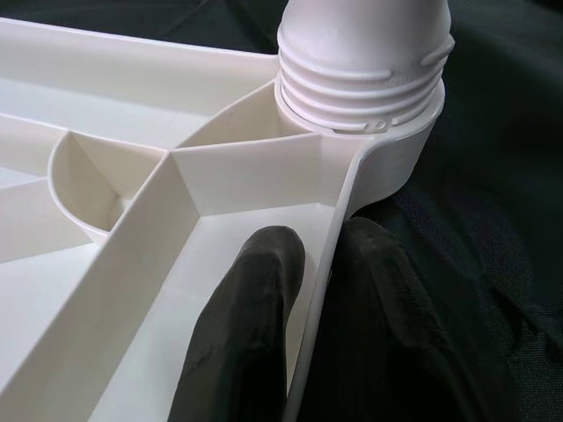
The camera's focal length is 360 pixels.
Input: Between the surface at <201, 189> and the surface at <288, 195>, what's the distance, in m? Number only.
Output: 0.03
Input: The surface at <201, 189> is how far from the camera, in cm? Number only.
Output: 14
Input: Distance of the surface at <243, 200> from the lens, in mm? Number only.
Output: 139
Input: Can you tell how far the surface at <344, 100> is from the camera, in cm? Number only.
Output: 10
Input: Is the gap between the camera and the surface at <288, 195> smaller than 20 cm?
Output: yes
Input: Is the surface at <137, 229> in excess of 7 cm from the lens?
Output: yes
